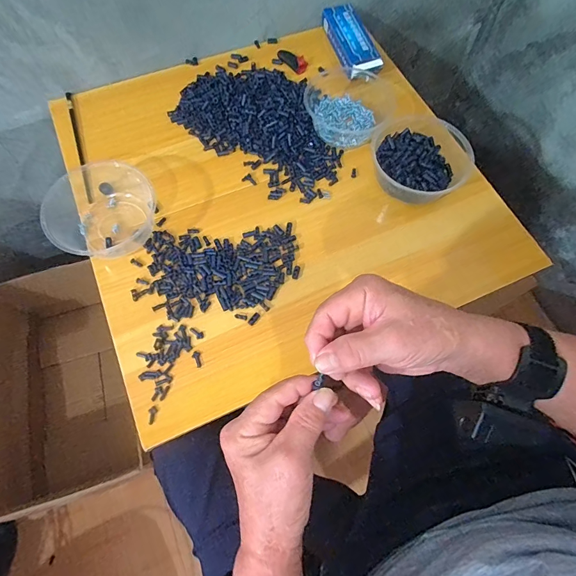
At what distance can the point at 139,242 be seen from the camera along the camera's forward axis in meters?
0.514

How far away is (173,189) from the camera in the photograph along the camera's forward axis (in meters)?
0.550

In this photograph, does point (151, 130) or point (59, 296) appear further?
point (59, 296)

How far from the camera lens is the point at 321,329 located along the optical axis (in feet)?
0.901

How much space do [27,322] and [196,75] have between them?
70.4cm

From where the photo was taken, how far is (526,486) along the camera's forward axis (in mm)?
399

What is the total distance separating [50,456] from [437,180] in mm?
1000

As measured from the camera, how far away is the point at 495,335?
0.270 m

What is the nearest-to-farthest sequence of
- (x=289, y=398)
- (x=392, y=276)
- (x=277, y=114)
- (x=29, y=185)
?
1. (x=289, y=398)
2. (x=392, y=276)
3. (x=277, y=114)
4. (x=29, y=185)

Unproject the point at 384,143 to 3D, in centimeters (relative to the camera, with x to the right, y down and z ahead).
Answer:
(14.2, -21.3, 53.7)

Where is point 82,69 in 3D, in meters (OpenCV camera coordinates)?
(-0.334, -0.356, 0.593)

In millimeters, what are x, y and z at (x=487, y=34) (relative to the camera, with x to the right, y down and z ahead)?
(440, -560, 805)

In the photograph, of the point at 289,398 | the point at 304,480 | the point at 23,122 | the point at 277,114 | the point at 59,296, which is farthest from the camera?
the point at 59,296

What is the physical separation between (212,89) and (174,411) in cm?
49.8

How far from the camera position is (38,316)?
90.9 centimetres

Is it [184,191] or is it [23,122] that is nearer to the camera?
[184,191]

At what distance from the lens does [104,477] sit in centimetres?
92.5

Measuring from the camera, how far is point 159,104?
608 millimetres

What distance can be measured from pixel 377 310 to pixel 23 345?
3.052ft

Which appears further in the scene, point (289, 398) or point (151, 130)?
point (151, 130)

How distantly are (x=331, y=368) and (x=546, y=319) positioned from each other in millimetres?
1019

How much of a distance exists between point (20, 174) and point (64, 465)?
2.183ft

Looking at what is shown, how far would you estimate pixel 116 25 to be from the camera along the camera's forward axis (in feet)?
1.846
